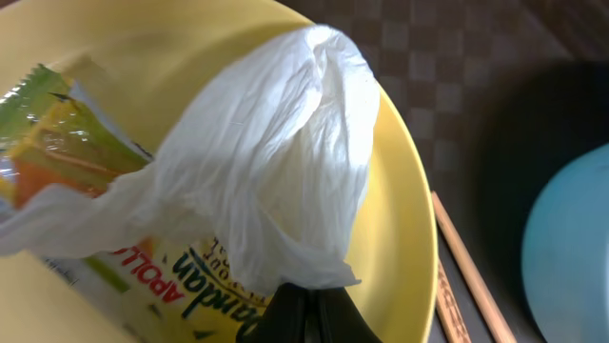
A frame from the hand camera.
How distant is the spot at pixel (x=365, y=99) from the crumpled white paper wad @ (x=276, y=162) (cm)? Just the number.
Answer:
3.3
Can you tell how far the spot at pixel (x=547, y=212) is from the camera (cm)? Just the number.
Answer:
11.3
Along the viewing direction, how far away is the spot at pixel (x=502, y=276) (cm)? Just the number.
Answer:
12.5
